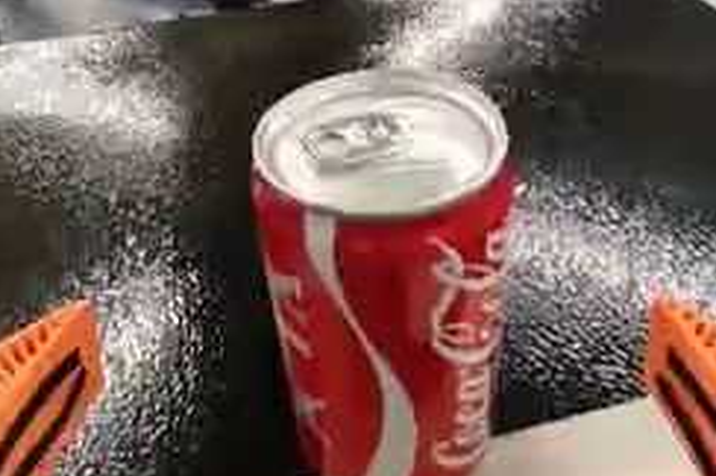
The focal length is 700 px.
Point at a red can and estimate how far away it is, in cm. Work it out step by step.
Pixel: (380, 166)
Endpoints: (271, 287), (500, 287)
Size in pixels = 500 - 271 = 229 px
Actual size ≈ 5.0 cm
Distance = focal length · actual size / size in pixels = 700 · 5.0 / 229 = 15.3 cm
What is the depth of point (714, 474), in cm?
14.7
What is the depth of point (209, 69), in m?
0.390
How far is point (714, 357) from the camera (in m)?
0.150
